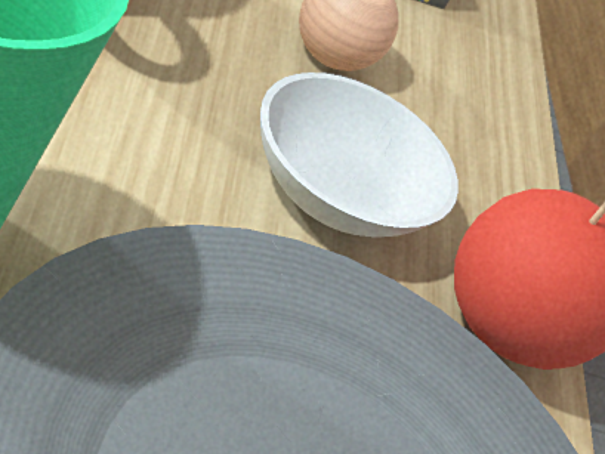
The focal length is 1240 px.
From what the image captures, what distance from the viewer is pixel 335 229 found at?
468 millimetres

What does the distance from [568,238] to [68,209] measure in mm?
169

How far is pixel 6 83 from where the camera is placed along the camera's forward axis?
300mm

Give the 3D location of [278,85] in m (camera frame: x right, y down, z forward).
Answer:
(-0.009, -0.054, 0.473)

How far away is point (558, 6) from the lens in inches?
111.69

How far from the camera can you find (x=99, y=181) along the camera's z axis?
43.2cm

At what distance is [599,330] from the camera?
16.77 inches

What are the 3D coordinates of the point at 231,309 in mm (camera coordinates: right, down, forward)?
(-23, 27, 402)

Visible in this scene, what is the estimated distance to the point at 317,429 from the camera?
1.278 feet

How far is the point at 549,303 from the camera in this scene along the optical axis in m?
0.419

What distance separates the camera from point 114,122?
1.501 ft

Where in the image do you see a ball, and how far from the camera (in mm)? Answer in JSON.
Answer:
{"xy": [348, 19], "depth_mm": 514}
